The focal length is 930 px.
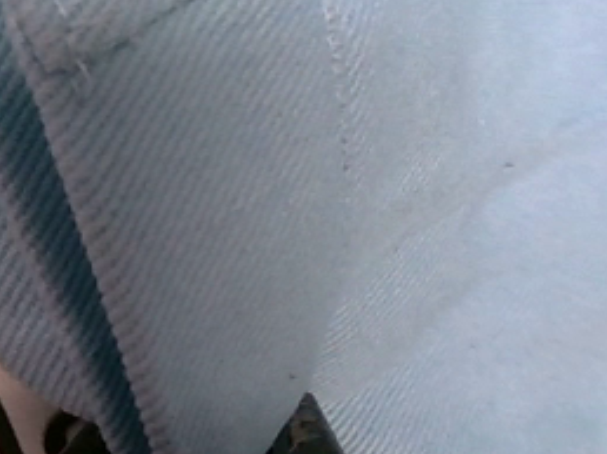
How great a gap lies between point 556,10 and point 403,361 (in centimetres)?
6.7

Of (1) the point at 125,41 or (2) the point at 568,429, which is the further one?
(2) the point at 568,429

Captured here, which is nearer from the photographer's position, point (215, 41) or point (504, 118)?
point (215, 41)

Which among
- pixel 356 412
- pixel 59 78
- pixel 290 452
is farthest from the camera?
pixel 356 412

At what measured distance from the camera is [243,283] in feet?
0.356

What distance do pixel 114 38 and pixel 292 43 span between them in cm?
2.5

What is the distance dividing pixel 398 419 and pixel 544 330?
34mm

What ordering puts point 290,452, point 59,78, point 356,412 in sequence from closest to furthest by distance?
point 59,78 → point 290,452 → point 356,412

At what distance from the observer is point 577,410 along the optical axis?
0.178 meters

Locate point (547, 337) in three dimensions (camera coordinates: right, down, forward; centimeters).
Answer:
(4.5, 2.1, 17.3)

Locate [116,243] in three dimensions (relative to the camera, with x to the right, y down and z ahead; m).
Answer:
(-0.019, 0.002, 0.093)

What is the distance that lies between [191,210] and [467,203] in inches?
3.01

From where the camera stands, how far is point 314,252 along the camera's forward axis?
0.123 meters

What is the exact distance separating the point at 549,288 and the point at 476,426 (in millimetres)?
29

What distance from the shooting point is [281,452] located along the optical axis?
0.372 feet

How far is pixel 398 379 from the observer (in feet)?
0.523

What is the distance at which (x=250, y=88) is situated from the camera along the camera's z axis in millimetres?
104

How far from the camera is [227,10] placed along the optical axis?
98 mm

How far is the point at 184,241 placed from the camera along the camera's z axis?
0.326 feet

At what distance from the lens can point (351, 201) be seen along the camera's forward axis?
0.508ft

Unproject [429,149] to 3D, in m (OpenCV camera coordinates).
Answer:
(0.021, -0.013, 0.160)

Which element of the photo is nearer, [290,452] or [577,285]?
[290,452]

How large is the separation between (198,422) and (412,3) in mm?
82
